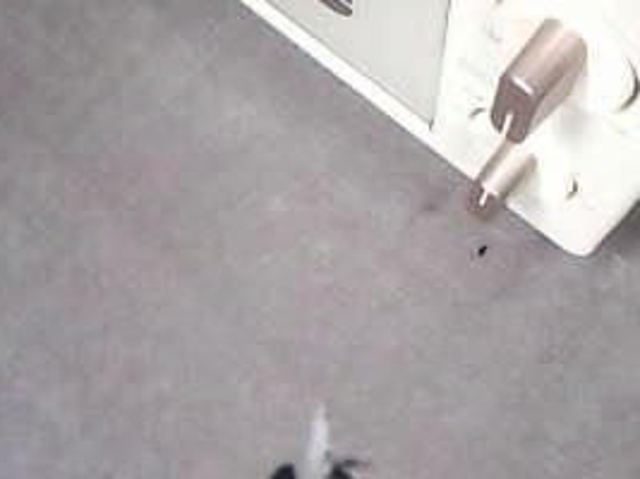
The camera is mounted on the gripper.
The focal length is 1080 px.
Q: From where this photo was taken, how far away is pixel (432, 444)?
1: 37.5 cm
2: 67.0 cm
3: 20.9 cm
4: 11.7 cm
A: 1
Q: depth of pixel (473, 346)
1: 19.8 cm
2: 38.2 cm
A: 2
Q: What is the depth value of pixel (197, 403)?
1: 38.0 cm
2: 83.1 cm
A: 1
